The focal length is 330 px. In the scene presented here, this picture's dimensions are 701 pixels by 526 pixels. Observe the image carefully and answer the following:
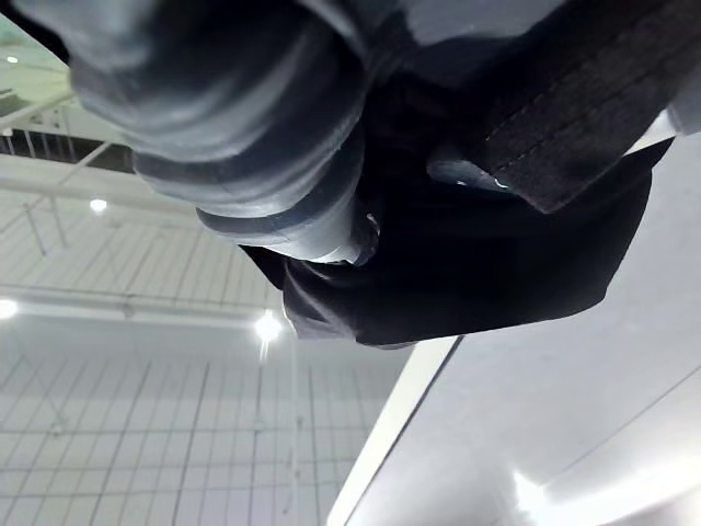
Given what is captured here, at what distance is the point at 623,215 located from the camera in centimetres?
11.8

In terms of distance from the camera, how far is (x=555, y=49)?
6.2 centimetres

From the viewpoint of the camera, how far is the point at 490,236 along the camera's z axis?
0.113 metres

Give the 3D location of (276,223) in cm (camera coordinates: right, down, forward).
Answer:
(-1.3, -1.0, 6.6)

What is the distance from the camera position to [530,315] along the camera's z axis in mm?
116

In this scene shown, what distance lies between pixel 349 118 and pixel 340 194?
16 millimetres

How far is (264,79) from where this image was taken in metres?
0.045

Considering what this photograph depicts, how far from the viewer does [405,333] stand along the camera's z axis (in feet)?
0.363

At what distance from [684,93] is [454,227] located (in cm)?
6.1

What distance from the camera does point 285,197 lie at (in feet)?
0.200

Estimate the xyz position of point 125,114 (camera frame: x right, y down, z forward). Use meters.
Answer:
(-0.029, -0.022, 0.045)

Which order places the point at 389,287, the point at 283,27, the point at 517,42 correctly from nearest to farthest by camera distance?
the point at 283,27, the point at 517,42, the point at 389,287

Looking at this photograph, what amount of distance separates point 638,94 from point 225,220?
8.1cm

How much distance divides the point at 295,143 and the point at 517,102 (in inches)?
1.82

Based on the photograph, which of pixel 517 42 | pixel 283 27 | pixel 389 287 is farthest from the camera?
pixel 389 287

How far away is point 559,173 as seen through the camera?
6.8cm

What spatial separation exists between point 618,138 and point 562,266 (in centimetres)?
6.4

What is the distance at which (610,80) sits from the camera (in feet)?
0.192

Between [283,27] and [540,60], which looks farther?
[540,60]

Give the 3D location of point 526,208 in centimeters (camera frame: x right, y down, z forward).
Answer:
(6.1, -2.2, 11.0)

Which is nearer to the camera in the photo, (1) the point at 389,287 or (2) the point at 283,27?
(2) the point at 283,27

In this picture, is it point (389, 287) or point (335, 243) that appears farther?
point (389, 287)
